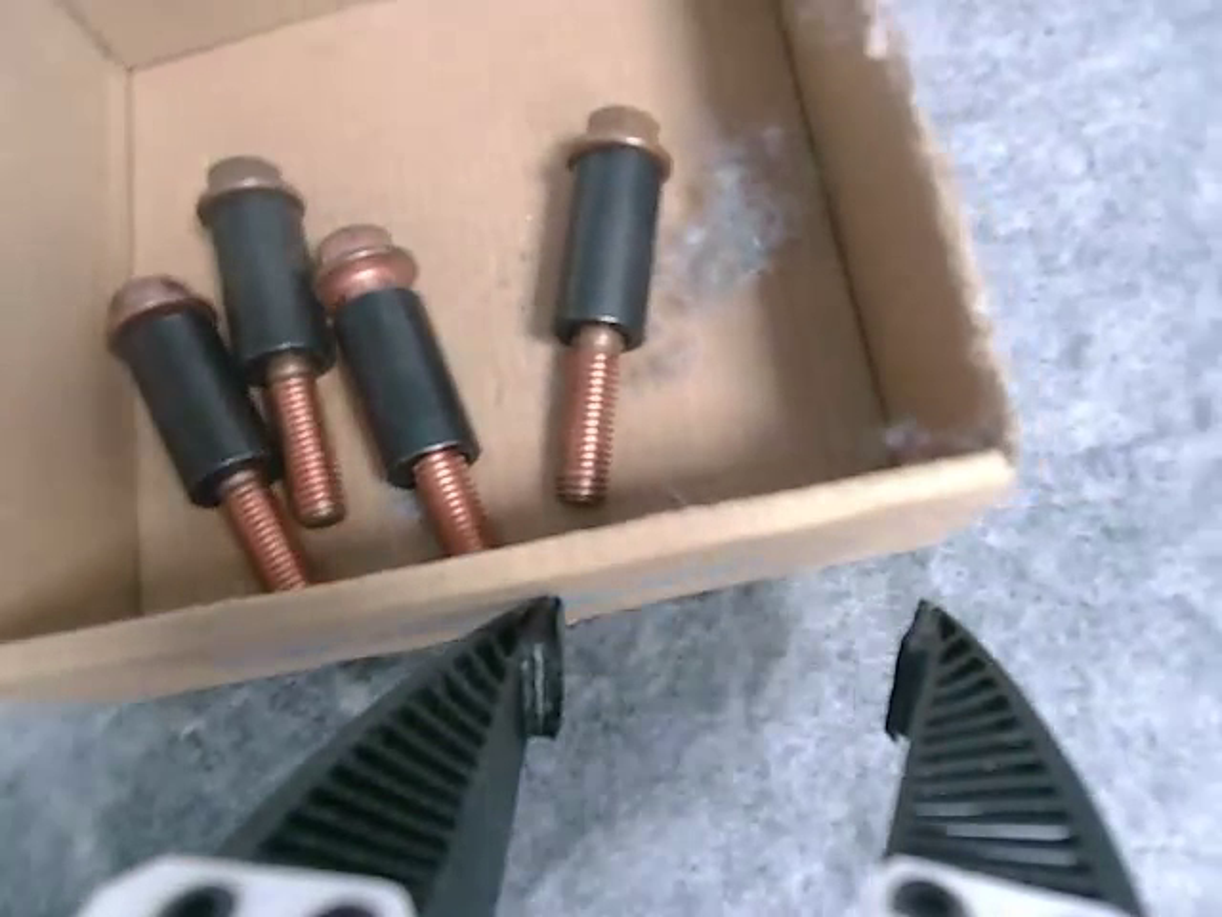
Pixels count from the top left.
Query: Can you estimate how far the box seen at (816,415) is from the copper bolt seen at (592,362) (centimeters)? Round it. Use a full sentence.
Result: The actual distance between the copper bolt seen at (592,362) and the box seen at (816,415) is close to 4 cm.
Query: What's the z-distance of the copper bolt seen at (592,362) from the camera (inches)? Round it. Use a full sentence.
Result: The depth of the copper bolt seen at (592,362) is 6 in.
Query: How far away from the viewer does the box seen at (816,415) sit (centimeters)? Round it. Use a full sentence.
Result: The z-distance from the camera to the box seen at (816,415) is 16 cm.
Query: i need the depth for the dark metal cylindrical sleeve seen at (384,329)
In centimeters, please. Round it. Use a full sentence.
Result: From where the picture was taken, the dark metal cylindrical sleeve seen at (384,329) is about 16 cm away.
